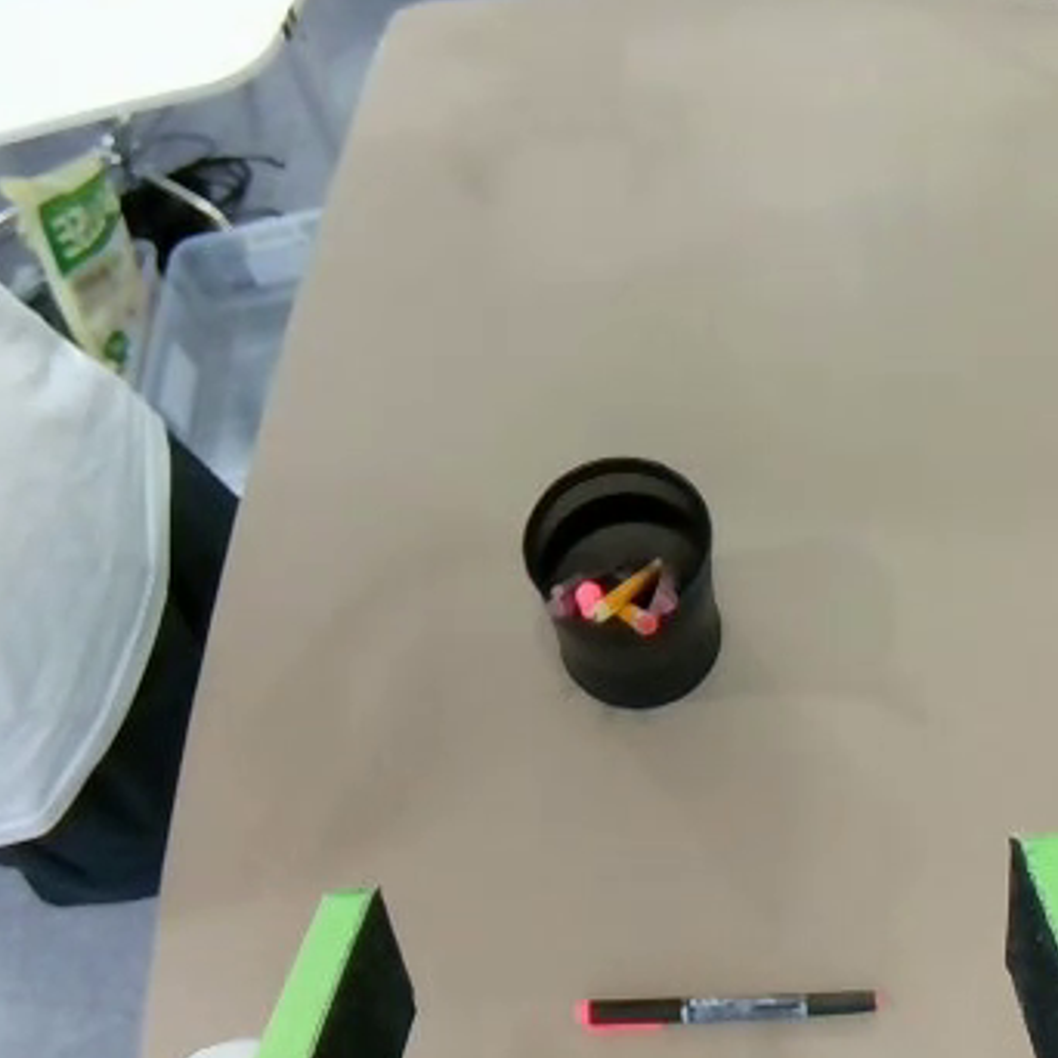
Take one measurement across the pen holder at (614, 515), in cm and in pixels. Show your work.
True span ≈ 11.9 cm
Edge pixels: (609, 459), (632, 705)
Span in the image = √((632 - 609)² + (705 - 459)²) = 247 px
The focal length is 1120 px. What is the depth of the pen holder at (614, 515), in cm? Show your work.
Depth = focal length × true span / span in the image = 1120 × 11.9 / 247 = 54.0 cm
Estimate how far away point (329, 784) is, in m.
0.54
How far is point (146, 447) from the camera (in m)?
0.75
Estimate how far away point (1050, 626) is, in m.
0.56
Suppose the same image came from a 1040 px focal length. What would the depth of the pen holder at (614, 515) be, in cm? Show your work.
Depth = focal length × true span / span in the image = 1040 × 11.9 / 247 = 50.1 cm
